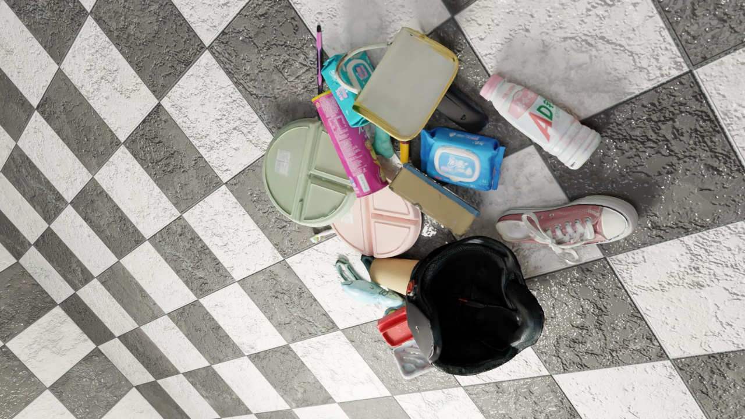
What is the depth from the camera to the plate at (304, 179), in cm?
111.5
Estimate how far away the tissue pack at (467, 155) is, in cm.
96.2
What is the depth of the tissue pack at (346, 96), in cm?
95.0
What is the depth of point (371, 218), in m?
1.12
